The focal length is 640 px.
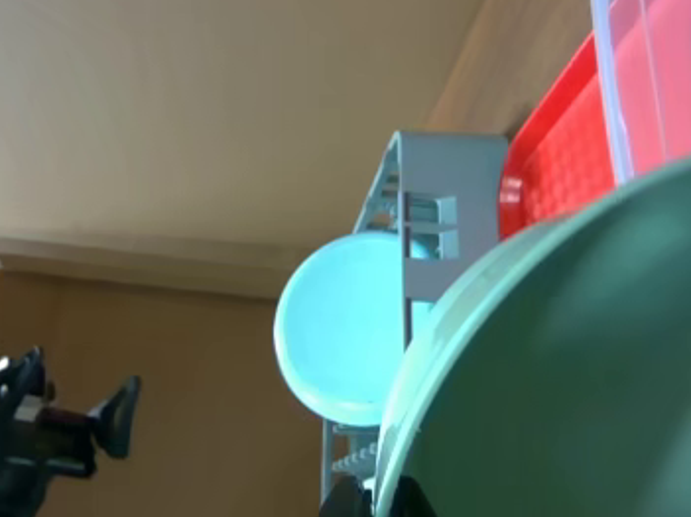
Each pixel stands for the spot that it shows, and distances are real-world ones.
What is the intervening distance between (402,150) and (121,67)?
41.5 cm

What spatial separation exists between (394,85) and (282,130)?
0.583 ft

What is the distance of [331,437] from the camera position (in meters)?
0.925

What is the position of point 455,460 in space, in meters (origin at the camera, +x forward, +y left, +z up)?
(0.116, -0.020, -0.037)

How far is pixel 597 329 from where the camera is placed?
0.392 feet

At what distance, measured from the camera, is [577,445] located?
128 millimetres

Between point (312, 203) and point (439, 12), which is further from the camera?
point (312, 203)

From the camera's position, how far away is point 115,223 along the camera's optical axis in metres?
1.154

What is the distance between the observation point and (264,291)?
1246mm

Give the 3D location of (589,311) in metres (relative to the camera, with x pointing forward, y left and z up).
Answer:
(0.117, -0.046, -0.010)

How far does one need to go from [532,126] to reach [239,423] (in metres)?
0.822

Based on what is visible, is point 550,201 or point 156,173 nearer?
point 550,201

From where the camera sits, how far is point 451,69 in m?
0.759

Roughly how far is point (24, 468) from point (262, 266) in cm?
71.8

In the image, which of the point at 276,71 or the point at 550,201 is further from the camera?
the point at 276,71

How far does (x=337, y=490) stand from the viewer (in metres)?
0.085

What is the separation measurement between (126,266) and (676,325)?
1.211 m

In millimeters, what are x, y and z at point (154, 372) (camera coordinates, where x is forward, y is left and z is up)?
(1161, 341, -206)

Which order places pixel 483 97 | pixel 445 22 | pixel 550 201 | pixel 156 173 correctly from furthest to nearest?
1. pixel 156 173
2. pixel 445 22
3. pixel 483 97
4. pixel 550 201

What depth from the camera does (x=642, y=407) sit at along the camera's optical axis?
12.8 cm

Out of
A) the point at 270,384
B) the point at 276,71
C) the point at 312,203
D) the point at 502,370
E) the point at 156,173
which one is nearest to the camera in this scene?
the point at 502,370

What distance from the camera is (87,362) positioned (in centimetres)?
116.4

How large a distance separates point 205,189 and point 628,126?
2.927 feet
